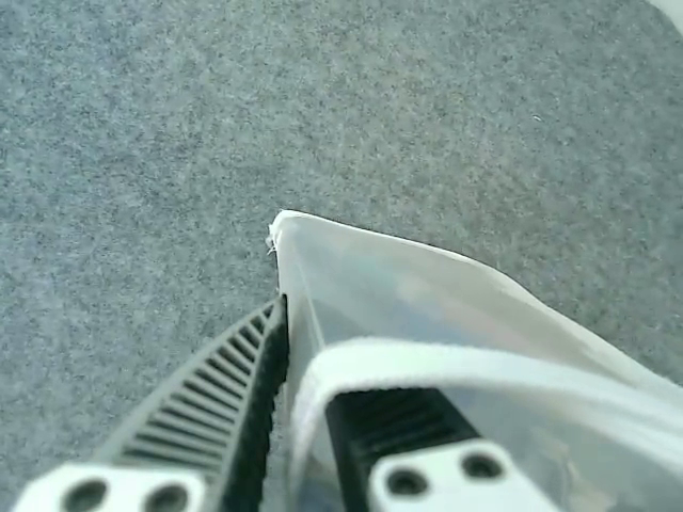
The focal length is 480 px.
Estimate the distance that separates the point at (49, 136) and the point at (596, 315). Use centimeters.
Roughly 32.7cm.
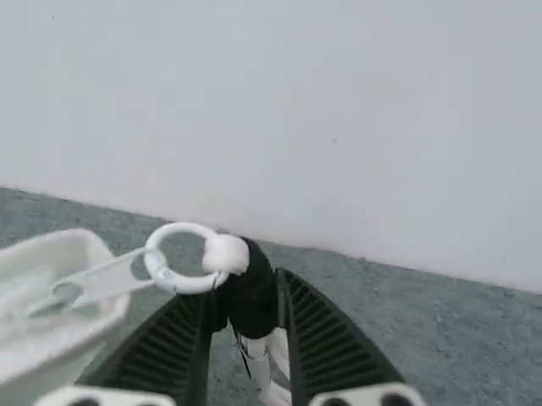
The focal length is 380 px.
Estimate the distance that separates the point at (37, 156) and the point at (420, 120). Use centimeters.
Roughly 35.6cm.
